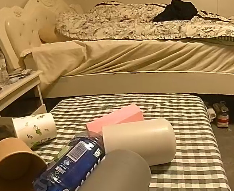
**Question:** Tell me if the light grey cup at (141, 138) is farther away than the point at (60, 115).
A) Yes
B) No
**Answer:** B

**Question:** Report the point-to-point distance between the point at (45, 72) and the white floral cup at (34, 127).
A) 62.0 centimeters
B) 33.6 centimeters
C) 114.2 centimeters
**Answer:** C

**Question:** Which is closest to the camera between the bed at (162, 61) and the blue bottle at (71, 170)?
A) the bed
B) the blue bottle
**Answer:** B

**Question:** What's the distance from my viewpoint to the white floral cup at (34, 127)?
A) 23.7 centimeters
B) 40.3 centimeters
C) 117.2 centimeters
D) 68.8 centimeters
**Answer:** B

**Question:** I'd like the distance from the camera to the brown paper cup at (13, 173).
A) 21.6 centimeters
B) 14.0 centimeters
C) 33.2 centimeters
**Answer:** C

**Question:** Which one is more distant from the lens: the point at (45, 72) or the point at (159, 188)?
A) the point at (159, 188)
B) the point at (45, 72)
**Answer:** B

**Question:** Next, the distance between the brown paper cup at (13, 173) and the blue bottle at (71, 170).
A) 127.0 centimeters
B) 14.8 centimeters
C) 30.3 centimeters
D) 62.1 centimeters
**Answer:** B

